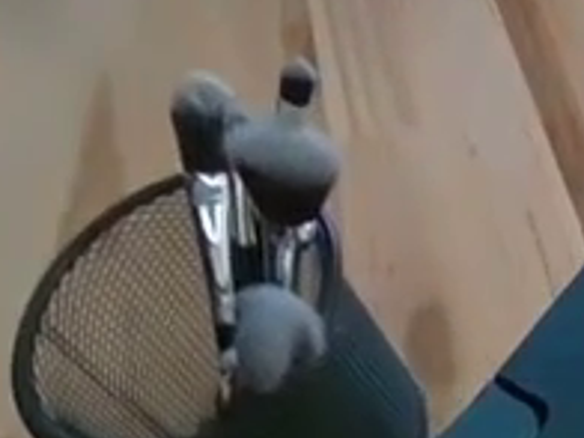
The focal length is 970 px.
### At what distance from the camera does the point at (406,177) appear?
Looks like 399 millimeters.

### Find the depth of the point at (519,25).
Depth: 426 millimeters.

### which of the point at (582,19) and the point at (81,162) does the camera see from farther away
The farther one is the point at (81,162).

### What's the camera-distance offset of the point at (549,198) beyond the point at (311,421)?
That's about 98 millimeters.

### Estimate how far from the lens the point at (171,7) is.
530 millimeters, roughly.

